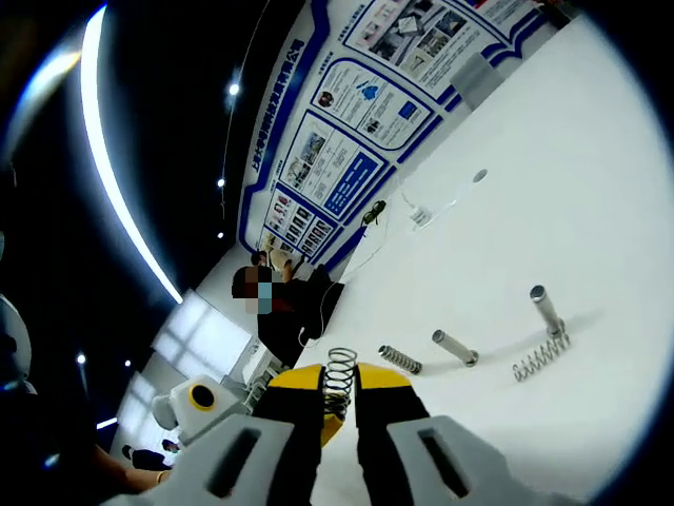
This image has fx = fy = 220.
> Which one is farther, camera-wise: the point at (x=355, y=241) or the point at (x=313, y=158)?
the point at (x=355, y=241)
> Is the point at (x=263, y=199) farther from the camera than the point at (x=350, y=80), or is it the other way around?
the point at (x=263, y=199)
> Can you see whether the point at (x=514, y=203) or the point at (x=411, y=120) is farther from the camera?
the point at (x=411, y=120)
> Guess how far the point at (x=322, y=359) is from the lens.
1.7ft
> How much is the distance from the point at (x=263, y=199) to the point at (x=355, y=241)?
5.3ft
